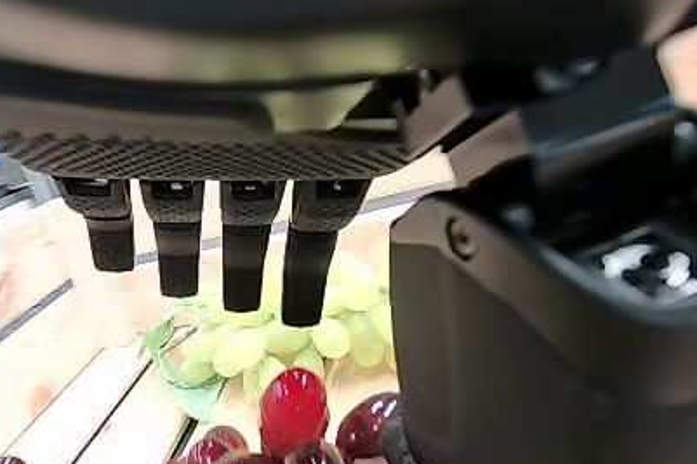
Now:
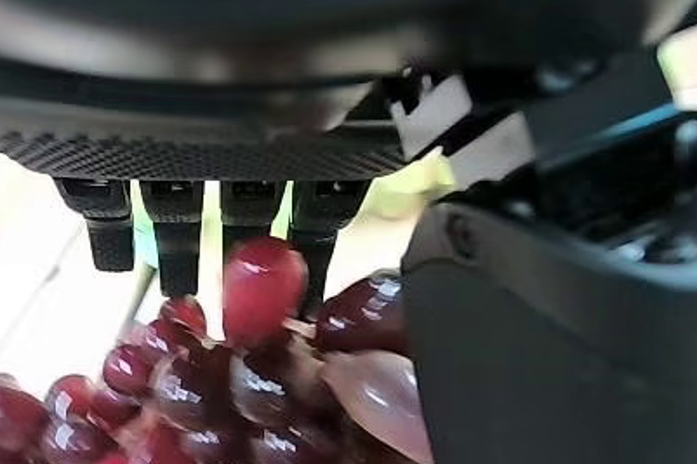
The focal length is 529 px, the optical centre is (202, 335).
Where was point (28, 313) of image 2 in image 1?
[83, 457]
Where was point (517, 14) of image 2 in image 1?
on the gripper
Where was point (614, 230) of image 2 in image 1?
on the gripper
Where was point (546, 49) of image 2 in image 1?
on the gripper
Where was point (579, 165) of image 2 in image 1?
on the gripper
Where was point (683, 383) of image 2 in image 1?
on the gripper
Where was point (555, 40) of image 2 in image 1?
on the gripper
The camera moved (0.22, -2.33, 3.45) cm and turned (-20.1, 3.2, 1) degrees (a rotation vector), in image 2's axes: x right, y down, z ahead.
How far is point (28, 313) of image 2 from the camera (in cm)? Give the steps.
Match in image 1: (83, 457)
Lens distortion: small
With the camera's turn undone = (83, 457) rotated by (20.1, -3.2, -1) degrees = (54, 272)
Disparity in y = 272 − 313 = -41 px
Pixels from centre = 272 − 335 = -63 px
Depth = (focal length × move down − pixels from centre × move ahead) / disparity = (529 × (-2.33) − (-63) × 3.45) / (-41) = (-1232.57 − (-217.35)) / (-41) = -1015.22 / (-41) = 24.8 cm
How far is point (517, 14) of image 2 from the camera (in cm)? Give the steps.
Match in image 1: it moves with the camera, so can't triangulate
Estimated depth ≈ 4.4 cm
